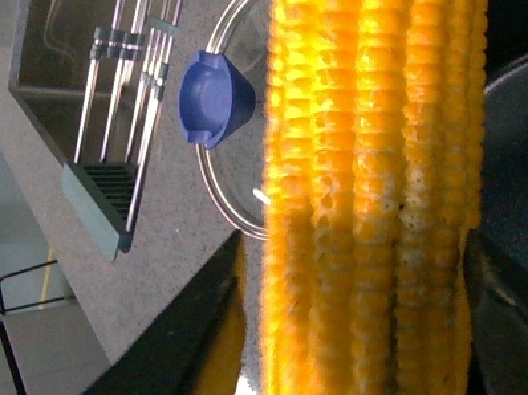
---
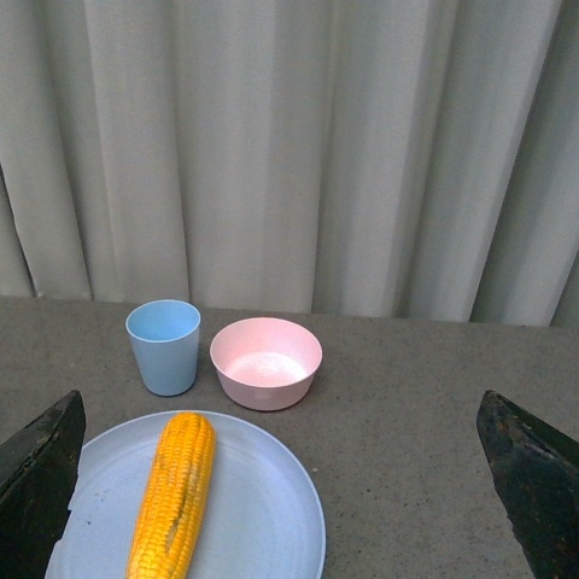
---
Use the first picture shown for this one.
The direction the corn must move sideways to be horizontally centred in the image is left.
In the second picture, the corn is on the left.
